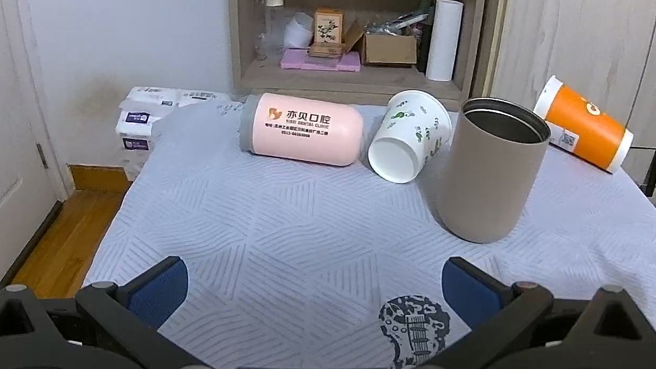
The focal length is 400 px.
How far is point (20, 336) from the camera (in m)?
0.059
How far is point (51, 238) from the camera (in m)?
1.269
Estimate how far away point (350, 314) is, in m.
0.254
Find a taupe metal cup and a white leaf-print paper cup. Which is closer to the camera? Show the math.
Taupe metal cup: at (493, 169), depth ~ 26.9 cm
White leaf-print paper cup: at (407, 145), depth ~ 35.3 cm
Compare the depths: 26.9 < 35.3
Closer to the camera: taupe metal cup
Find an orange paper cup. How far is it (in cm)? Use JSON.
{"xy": [584, 129], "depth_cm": 40.6}
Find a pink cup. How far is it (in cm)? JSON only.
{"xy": [303, 129], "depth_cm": 37.2}
